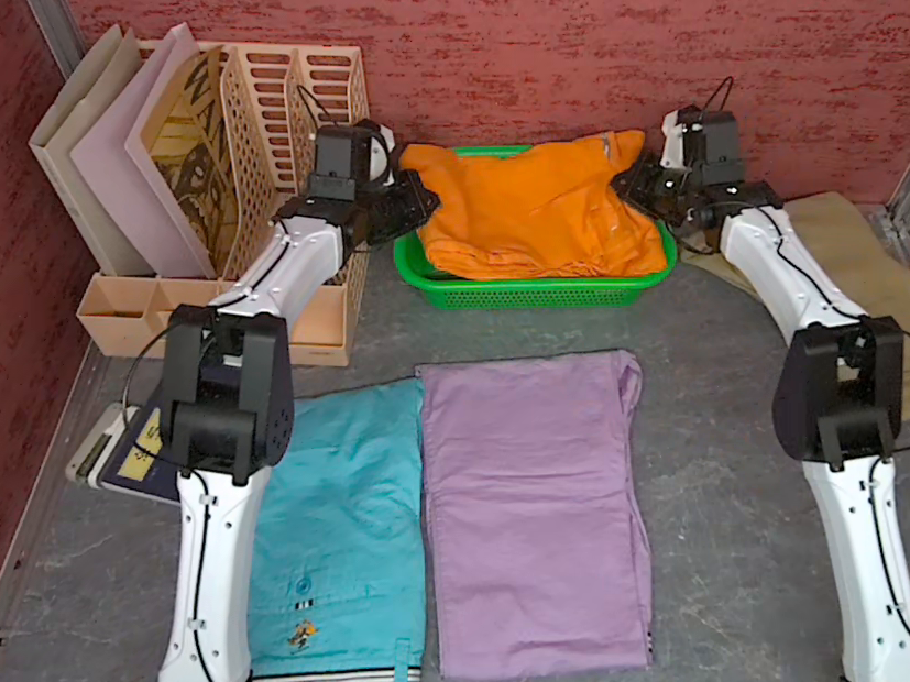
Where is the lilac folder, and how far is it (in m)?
(157, 239), 0.975 m
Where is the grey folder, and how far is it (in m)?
(53, 145), 0.868 m
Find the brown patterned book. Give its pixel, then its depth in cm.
(185, 143), 99.8 cm
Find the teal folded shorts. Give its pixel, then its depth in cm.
(338, 607), 82.3 cm
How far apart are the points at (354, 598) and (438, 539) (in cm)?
10.8
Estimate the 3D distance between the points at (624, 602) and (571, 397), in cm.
25.4
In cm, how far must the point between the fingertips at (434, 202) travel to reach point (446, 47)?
20.5
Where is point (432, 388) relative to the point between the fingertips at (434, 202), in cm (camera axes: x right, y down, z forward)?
0.2, 24.1, -5.2
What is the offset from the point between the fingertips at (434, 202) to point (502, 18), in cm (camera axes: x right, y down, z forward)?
9.0, -23.0, -4.9
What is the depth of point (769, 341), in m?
1.08
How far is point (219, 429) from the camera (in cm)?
63.4
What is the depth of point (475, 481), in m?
0.93
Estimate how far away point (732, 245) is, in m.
0.82
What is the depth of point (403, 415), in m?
0.97
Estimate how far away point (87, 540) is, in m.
0.90
